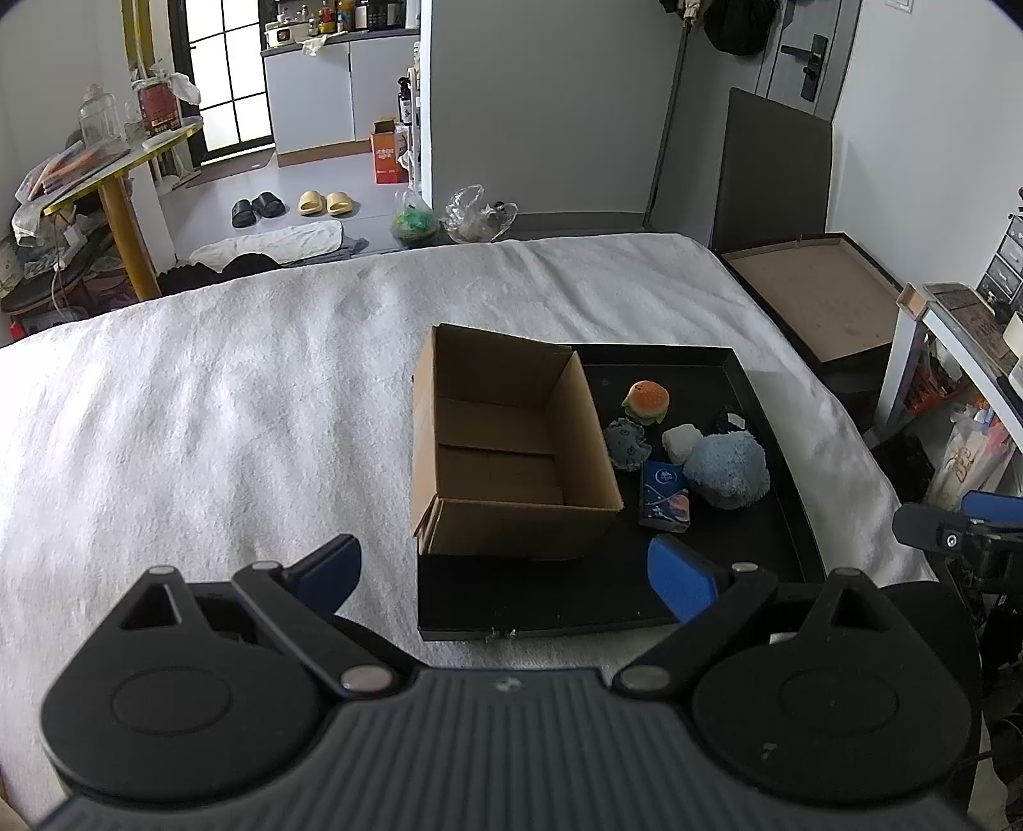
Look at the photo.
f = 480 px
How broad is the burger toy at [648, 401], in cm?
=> 4.7 cm
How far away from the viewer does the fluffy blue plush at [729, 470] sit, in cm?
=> 39.1 cm
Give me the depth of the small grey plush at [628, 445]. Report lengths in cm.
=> 46.0 cm
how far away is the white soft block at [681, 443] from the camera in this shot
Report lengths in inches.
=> 18.0 in
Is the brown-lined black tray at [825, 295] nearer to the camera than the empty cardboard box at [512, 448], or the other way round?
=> the empty cardboard box
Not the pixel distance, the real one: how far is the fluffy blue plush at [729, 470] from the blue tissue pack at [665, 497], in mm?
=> 65 mm
